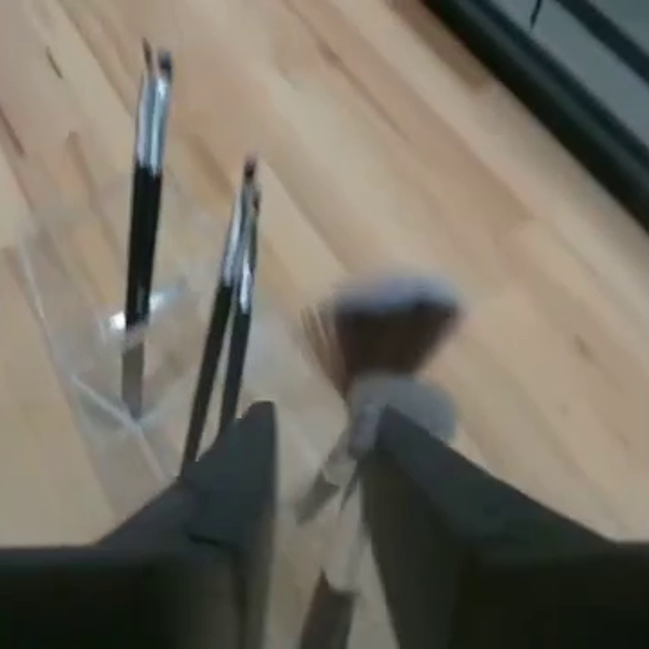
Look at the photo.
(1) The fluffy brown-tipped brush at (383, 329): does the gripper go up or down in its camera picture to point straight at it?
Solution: up
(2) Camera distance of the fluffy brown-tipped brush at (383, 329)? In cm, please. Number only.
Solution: 12.9
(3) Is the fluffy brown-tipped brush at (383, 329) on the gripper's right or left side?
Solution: right
